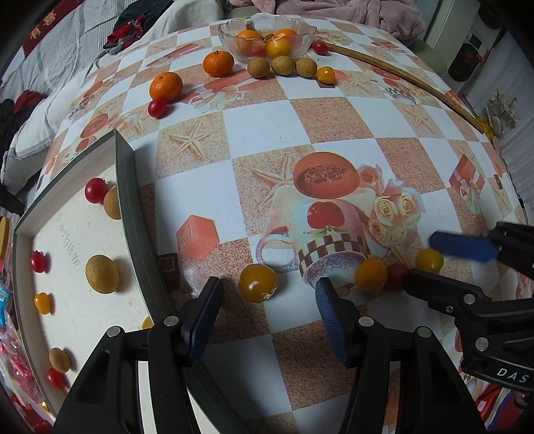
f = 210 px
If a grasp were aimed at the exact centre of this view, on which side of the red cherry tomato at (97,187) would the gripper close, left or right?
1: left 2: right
2: right
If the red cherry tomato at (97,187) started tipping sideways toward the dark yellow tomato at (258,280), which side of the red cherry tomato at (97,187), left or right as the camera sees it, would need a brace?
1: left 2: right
2: right
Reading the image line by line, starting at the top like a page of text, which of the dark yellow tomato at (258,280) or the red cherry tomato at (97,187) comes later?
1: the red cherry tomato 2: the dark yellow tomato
2: the dark yellow tomato
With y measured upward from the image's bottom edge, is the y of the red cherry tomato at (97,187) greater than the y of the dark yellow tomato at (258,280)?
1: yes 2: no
1: yes
